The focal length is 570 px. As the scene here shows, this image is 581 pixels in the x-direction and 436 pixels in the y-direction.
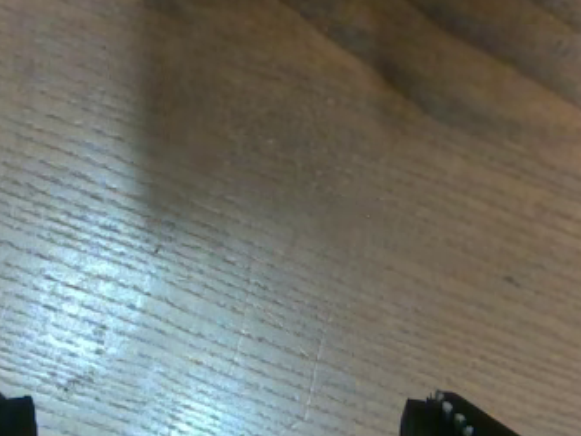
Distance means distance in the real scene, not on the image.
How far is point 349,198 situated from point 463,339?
5.6 cm

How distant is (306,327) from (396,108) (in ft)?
0.218

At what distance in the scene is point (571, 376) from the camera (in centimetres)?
18.0

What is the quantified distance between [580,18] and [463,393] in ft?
0.358

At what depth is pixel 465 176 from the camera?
0.527 ft

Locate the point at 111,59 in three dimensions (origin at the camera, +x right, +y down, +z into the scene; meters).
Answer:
(-0.047, -0.041, 0.142)

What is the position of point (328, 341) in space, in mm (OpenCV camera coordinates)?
(11, 36, 169)

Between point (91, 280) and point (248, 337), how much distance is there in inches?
1.93

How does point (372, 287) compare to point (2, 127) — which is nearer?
point (2, 127)

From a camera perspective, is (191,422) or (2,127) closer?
(2,127)

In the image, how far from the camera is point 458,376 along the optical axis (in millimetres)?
176

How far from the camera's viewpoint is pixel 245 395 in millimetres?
170

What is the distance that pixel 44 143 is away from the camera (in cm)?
14.5

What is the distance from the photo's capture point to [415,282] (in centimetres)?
16.7

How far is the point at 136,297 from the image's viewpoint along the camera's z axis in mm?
159

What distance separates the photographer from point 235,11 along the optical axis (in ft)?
0.469

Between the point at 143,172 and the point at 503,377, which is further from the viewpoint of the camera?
the point at 503,377

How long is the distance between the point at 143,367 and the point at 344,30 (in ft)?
0.362

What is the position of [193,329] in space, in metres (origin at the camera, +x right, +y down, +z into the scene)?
(-0.029, 0.033, 0.163)

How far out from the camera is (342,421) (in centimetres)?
17.6

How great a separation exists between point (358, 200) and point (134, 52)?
2.82 inches
